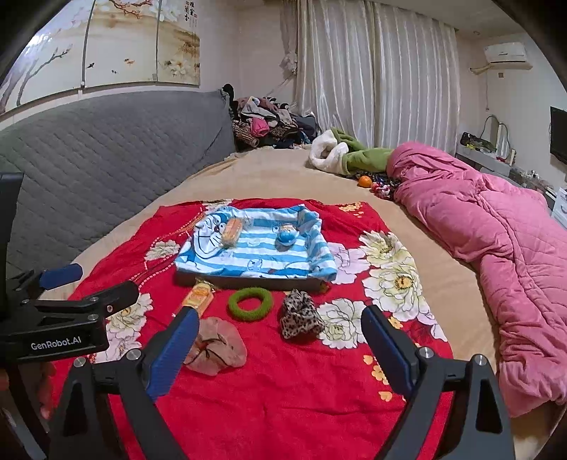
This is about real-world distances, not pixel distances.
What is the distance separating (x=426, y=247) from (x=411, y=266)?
0.17 m

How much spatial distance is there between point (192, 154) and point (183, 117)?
255 mm

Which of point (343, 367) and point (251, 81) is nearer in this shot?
point (343, 367)

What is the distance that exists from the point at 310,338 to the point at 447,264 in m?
0.43

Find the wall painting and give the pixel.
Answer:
(106, 46)

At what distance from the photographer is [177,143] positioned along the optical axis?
3.381ft

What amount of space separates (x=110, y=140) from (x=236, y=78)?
2080 mm

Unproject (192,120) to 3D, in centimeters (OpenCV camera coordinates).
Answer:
(-57.5, -81.9, 114.9)

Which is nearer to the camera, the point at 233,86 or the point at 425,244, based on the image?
the point at 425,244

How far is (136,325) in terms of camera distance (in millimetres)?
322

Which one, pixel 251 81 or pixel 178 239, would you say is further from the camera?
pixel 251 81

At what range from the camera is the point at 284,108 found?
2094mm

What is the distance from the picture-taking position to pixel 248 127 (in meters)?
1.69

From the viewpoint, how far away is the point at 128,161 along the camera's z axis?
2.378ft

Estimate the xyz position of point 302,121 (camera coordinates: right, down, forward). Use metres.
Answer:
(0.236, -1.415, 2.138)

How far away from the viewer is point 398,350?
0.07 metres

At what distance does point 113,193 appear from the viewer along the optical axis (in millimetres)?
668

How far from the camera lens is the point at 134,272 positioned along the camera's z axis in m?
0.43
